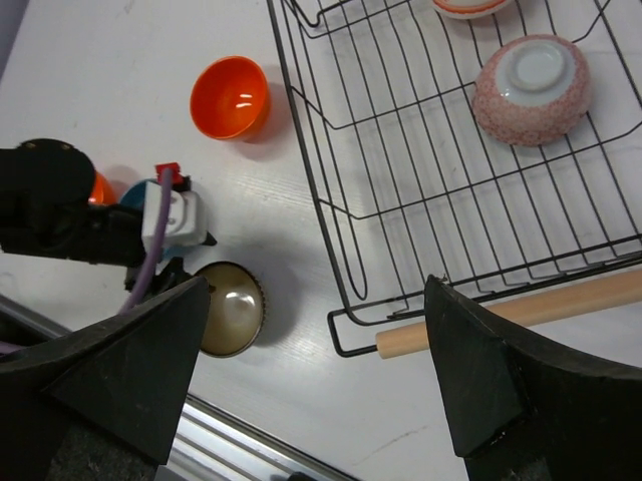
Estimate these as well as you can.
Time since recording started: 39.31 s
Which has the larger depth value, the spot at pixel [289, 310] or the point at [530, 88]?
=> the spot at pixel [289, 310]
What distance is there between the spot at pixel [562, 47] and the spot at pixel [290, 361]? Give it in cm.
=> 44.6 cm
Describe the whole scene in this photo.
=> A black wire rack stands on a white surface, with an upside-down pink and white patterned bowl on it and part of another bowl at the top edge. To the left are an orange bowl, a brownish bowl and a robot arm with a purple cable, partly hiding other colourful items. Two dark gripper fingers reach in from the bottom, and a light wooden rod lies along the front of the rack.
What's the spatial distance between the point at [530, 88] and the spot at pixel [289, 310]? Give it in cm.
=> 35.9 cm
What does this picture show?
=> It shows a robot gripper's view of a white surface with a black wire rack, several bowls and another robot arm on the left.
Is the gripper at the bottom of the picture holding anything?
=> No, there is nothing held between its two dark fingers.
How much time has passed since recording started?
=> 39.31 s
Do you think the spot at pixel [224, 445] or the spot at pixel [562, 47] is closer to the camera?
=> the spot at pixel [562, 47]
